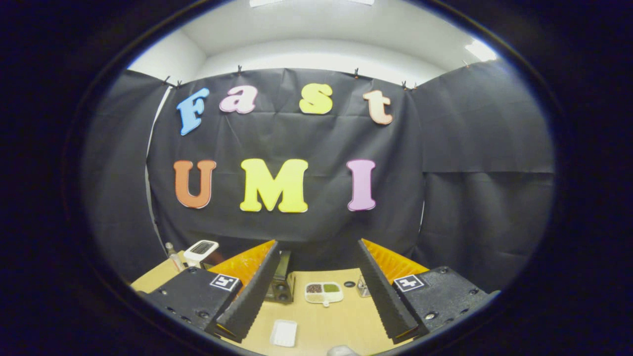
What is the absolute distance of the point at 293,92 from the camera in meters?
0.791

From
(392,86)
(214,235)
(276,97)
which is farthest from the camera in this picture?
(392,86)

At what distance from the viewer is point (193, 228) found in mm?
664

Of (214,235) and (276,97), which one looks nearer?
(214,235)

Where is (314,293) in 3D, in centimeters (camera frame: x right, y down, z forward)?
(-2.9, 54.8, 50.5)

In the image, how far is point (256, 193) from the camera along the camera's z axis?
2.559 ft

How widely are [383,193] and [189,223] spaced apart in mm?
1162

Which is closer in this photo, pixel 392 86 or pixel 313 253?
pixel 313 253

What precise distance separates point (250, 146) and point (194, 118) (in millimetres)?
516

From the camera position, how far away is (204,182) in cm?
71.7

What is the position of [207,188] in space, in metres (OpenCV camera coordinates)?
(-0.627, 0.046, 0.720)

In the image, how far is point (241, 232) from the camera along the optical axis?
73.5 cm

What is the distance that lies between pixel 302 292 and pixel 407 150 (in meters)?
1.057

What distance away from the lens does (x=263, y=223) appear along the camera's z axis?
76.4 cm

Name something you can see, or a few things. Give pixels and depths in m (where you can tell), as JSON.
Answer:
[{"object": "small dark disc", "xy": [349, 285], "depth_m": 0.576}, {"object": "small white tray", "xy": [324, 292], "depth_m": 0.515}, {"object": "desk", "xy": [341, 321]}, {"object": "thin bottle", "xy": [173, 256]}]

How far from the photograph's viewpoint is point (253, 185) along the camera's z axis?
0.781m

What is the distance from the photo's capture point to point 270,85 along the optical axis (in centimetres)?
76.5

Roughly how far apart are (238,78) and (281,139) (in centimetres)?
63.5
